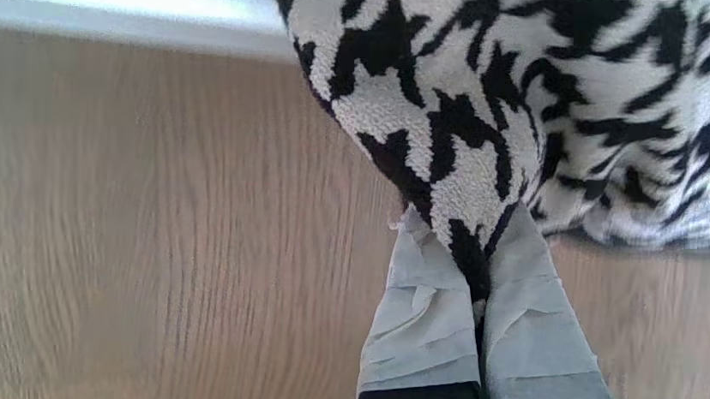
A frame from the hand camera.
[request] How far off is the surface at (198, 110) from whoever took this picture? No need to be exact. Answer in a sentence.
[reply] The surface at (198, 110) lies at roughly 0.36 m from the camera.
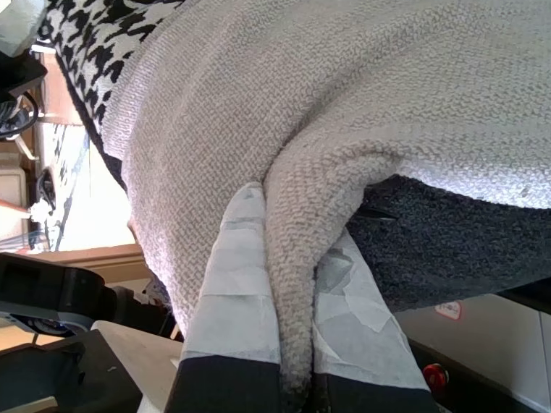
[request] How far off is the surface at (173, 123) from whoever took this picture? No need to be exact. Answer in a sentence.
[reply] The surface at (173, 123) lies at roughly 0.14 m from the camera.
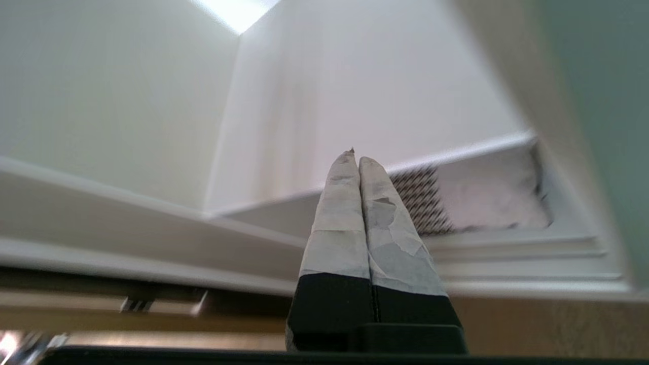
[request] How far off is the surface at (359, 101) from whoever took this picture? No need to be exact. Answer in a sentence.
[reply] The surface at (359, 101) lies at roughly 0.44 m from the camera.
